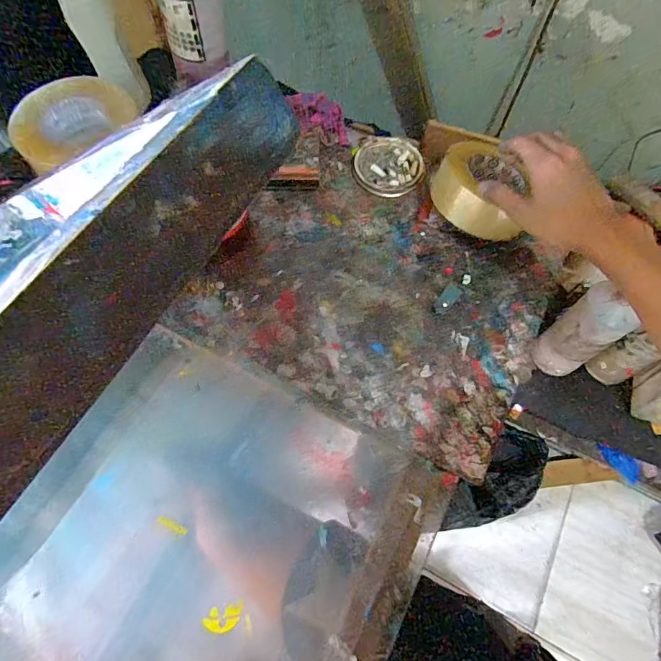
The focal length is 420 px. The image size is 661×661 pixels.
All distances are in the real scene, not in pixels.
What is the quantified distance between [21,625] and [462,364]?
472 mm

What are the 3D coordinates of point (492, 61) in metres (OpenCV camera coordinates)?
(0.294, -0.488, 0.738)

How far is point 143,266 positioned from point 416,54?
0.829 m

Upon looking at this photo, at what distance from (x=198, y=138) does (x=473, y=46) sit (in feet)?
2.613

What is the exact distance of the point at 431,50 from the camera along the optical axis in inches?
29.79

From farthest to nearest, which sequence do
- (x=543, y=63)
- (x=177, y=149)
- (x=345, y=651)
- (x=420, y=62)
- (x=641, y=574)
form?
(x=641, y=574) → (x=420, y=62) → (x=543, y=63) → (x=345, y=651) → (x=177, y=149)

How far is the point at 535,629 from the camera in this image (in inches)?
34.88

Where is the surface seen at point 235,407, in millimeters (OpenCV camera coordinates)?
(-104, 84, 462)

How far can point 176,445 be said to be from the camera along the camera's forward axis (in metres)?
0.447

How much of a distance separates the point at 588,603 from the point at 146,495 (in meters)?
0.993

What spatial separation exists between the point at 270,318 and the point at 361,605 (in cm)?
30.7

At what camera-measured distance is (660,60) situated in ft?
1.984

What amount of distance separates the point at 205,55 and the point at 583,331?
0.681m

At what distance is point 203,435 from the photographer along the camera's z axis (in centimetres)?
45.1

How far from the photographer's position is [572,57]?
0.674 metres

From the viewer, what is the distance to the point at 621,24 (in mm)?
605

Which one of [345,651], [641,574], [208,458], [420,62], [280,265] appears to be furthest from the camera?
[641,574]

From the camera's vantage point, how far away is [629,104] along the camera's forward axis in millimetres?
677

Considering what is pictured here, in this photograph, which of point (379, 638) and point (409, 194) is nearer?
point (379, 638)

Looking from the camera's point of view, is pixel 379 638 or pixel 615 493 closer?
pixel 379 638

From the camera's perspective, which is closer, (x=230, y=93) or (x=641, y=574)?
(x=230, y=93)

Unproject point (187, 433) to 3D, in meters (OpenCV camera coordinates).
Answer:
(-0.152, 0.109, 0.451)

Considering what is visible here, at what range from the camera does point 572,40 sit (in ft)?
2.157
